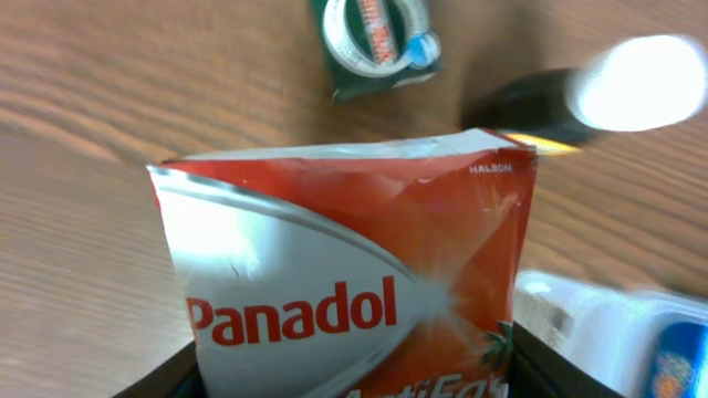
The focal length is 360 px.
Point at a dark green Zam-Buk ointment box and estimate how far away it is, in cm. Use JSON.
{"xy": [379, 39], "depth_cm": 19.6}
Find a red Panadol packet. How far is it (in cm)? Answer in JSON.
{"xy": [345, 243], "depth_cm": 6.1}
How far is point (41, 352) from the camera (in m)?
0.202
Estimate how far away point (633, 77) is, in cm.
12.3
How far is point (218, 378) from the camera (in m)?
0.062
